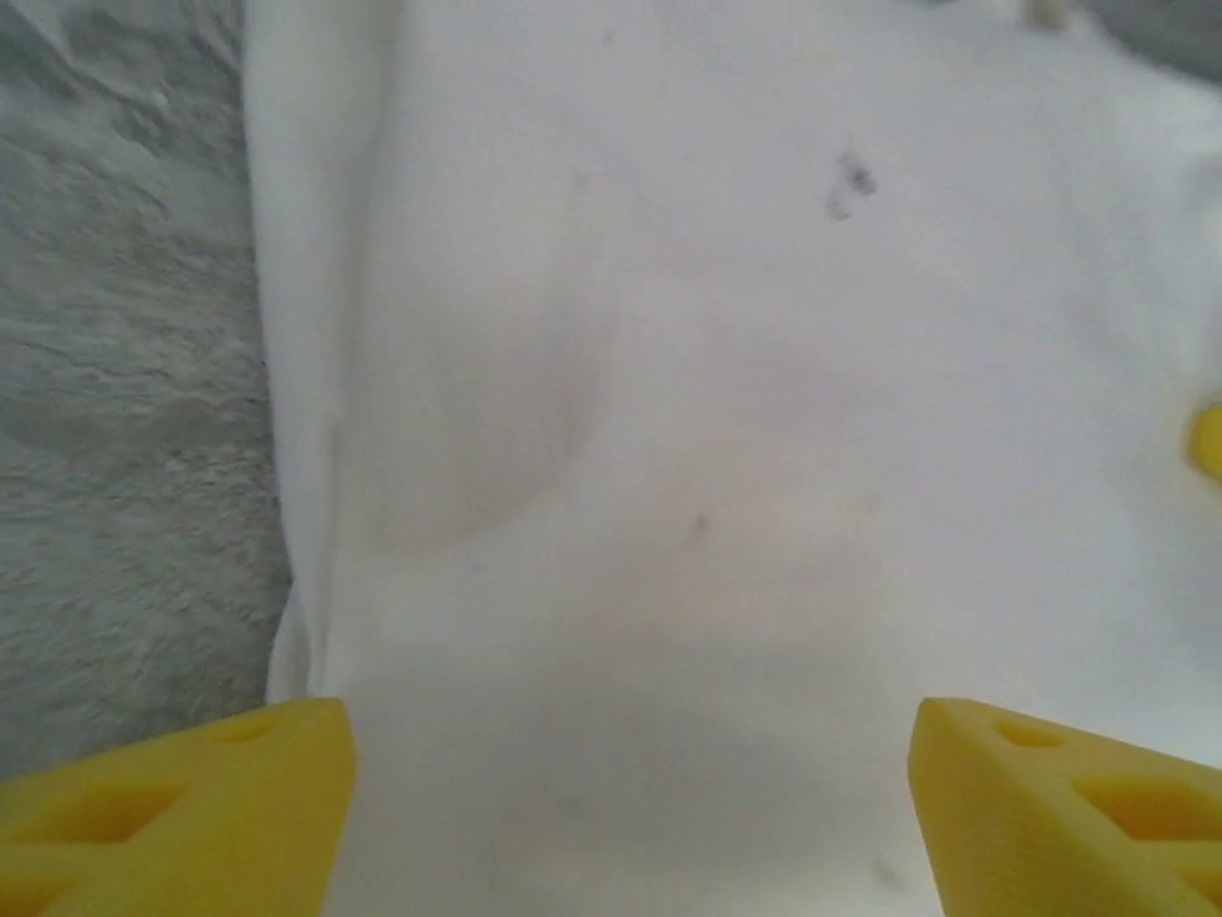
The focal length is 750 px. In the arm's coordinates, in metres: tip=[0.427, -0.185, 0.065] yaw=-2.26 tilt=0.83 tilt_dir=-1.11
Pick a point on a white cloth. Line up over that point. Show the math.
White cloth: at (745, 362)
Spot straight below the gripper: (526, 725)
Gap right in the picture ≈ 0.047 m
Gap up in the picture ≈ 0.078 m
Picture right, in the arm's axes = (cos(yaw), sin(yaw)) = (cos(-2.26), sin(-2.26)) = (-0.636, -0.772)
Picture up, in the arm's axes = (-sin(yaw), cos(yaw)) = (0.772, -0.636)
Move = gap right × picture right + gap up × picture up = 0.047 × (-0.636, -0.772) + 0.078 × (0.772, -0.636) = (0.030, -0.086) m
Goal = tip + move = (0.427, -0.185) + (0.030, -0.086) = (0.457, -0.271) m
Distance to move = √(0.030² + (-0.086)²) = 0.091 m
Lined up before the move (within 0.02 m)? 0.091 ≥ 0.02, so no
